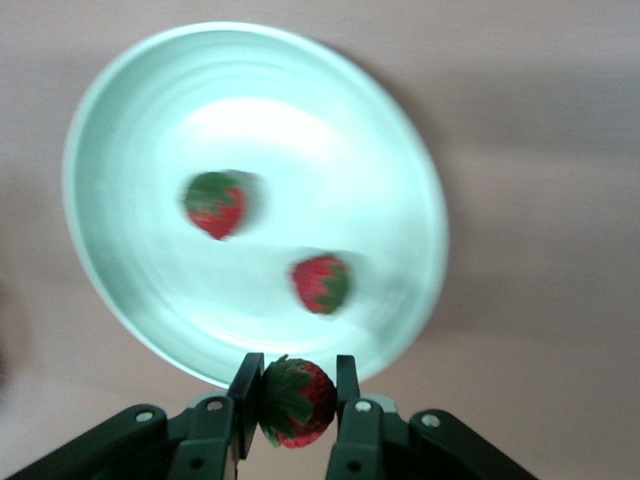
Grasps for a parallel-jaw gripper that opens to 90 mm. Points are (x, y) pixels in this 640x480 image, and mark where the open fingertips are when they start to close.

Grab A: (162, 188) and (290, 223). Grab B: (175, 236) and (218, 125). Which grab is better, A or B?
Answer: A

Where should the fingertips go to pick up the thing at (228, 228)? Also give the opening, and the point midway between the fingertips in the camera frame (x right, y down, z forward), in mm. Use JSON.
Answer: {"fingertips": [[192, 153], [252, 245]], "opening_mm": 56, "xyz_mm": [-52, -23, 204]}

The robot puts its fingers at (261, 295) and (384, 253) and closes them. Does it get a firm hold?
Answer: Yes

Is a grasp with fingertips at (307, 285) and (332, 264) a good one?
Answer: No

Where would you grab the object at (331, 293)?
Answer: [[297, 312], [357, 246]]

